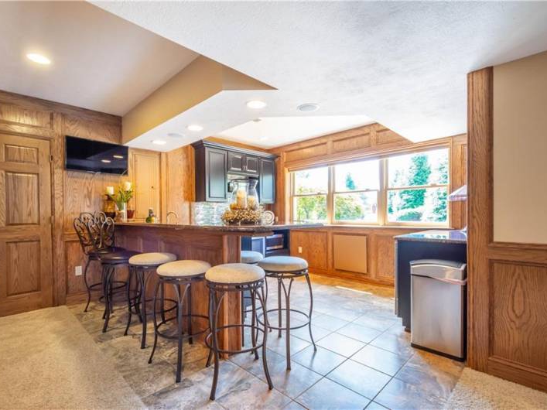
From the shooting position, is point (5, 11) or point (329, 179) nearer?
point (5, 11)

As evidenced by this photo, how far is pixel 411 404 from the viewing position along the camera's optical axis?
5.18 feet

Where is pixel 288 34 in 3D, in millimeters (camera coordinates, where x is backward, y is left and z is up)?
(-1461, -80, 961)

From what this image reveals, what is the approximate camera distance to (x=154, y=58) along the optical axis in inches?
91.5

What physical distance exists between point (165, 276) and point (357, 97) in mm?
2172

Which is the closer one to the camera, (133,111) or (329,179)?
(133,111)

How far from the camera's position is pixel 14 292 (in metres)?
2.89

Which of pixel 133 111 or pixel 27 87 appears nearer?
pixel 27 87

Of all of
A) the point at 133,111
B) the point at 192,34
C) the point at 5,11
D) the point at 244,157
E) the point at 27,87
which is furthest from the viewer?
the point at 244,157

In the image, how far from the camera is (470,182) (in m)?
1.98

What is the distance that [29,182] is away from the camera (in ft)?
9.89

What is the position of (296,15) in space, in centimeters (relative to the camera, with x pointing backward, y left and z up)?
(-132, -12, 96)

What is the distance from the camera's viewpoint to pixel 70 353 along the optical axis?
2.07 meters

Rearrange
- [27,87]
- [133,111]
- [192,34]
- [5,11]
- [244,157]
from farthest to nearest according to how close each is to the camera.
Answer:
[244,157] → [133,111] → [27,87] → [5,11] → [192,34]

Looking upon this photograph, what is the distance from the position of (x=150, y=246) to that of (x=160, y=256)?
2.78 ft

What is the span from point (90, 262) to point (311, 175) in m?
4.08

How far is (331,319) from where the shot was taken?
283 cm

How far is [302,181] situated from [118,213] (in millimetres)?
3524

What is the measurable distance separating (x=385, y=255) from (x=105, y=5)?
4.24 meters

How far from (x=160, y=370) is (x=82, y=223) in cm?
218

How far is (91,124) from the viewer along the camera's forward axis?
11.4ft

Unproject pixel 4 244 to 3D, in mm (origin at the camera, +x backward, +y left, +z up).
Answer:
(-2835, 3073, -444)

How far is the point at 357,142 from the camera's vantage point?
4.56m
